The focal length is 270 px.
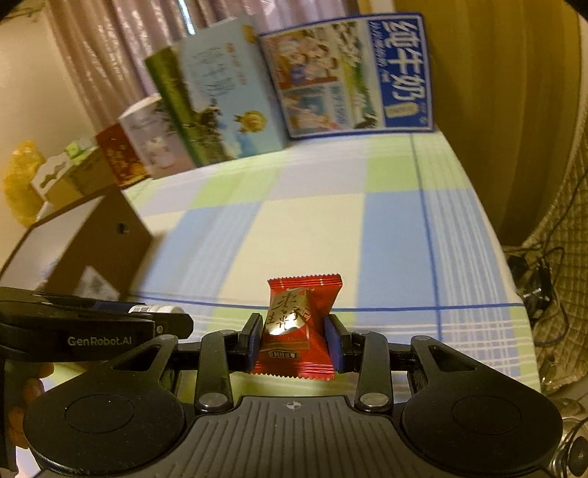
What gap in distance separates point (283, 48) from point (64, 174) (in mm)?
1412

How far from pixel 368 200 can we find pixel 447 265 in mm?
135

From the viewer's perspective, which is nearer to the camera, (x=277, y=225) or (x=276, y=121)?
(x=277, y=225)

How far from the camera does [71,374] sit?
0.847ft

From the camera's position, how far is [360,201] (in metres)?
0.339

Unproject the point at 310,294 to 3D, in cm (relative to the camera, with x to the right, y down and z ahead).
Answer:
(0.9, 2.1, 14.5)

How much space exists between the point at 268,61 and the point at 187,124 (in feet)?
0.649

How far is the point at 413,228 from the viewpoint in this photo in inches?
11.26

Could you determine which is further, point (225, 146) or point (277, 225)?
point (225, 146)

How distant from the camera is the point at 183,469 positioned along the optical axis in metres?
0.035

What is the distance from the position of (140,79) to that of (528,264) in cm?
188.2

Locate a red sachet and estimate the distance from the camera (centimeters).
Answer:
[299,327], 12.7 centimeters

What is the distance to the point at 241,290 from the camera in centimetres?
29.2

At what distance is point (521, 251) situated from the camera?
0.490 metres

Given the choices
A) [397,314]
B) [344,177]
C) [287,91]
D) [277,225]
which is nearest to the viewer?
[397,314]

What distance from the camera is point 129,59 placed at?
106.5cm

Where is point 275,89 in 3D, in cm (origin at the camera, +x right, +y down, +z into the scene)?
(-3.2, -30.2, 43.6)

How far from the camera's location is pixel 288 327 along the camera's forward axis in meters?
0.128
